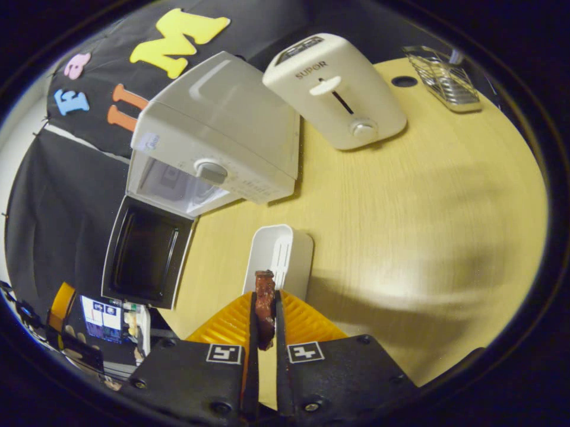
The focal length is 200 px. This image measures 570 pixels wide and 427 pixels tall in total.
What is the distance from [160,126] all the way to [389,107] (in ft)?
0.877

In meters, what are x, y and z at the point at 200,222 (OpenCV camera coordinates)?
(-0.255, 0.031, 0.533)

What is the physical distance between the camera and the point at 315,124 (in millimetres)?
217

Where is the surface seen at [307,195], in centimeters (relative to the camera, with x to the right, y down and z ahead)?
(3.5, -3.2, 29.1)

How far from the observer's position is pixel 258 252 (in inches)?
9.59

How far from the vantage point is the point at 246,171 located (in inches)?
8.89

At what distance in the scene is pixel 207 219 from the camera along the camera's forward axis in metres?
0.506

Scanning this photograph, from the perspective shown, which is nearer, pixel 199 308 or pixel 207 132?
pixel 207 132

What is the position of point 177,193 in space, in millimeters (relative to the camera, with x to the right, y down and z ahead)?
(-315, -72, 491)

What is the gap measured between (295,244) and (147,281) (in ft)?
1.599

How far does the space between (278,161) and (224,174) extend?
0.252 feet

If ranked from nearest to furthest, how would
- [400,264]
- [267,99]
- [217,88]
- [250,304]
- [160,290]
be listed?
[250,304] → [400,264] → [217,88] → [267,99] → [160,290]

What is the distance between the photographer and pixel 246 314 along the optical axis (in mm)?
99

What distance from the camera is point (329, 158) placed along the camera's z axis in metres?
0.287

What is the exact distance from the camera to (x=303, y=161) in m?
0.323

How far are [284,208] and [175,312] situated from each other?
0.512 metres

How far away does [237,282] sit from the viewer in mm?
320

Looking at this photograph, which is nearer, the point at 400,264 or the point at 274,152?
the point at 400,264

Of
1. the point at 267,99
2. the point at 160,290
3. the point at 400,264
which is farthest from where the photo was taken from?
the point at 160,290

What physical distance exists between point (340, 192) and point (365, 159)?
0.067 metres

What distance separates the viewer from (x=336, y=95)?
0.167 meters

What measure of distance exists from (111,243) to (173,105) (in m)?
0.450

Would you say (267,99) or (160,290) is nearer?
(267,99)
